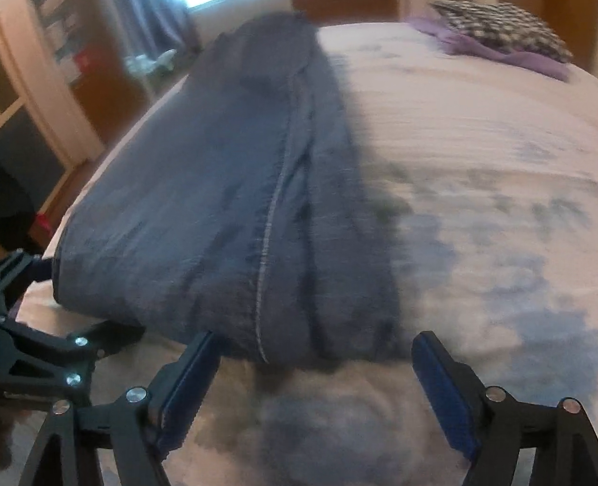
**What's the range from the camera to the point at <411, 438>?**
9.6 centimetres

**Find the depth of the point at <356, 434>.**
10.3 centimetres

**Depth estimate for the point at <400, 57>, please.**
33.8 centimetres

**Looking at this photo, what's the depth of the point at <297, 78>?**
23.6 centimetres

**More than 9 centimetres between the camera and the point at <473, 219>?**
Yes

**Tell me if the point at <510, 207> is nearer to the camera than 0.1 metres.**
No

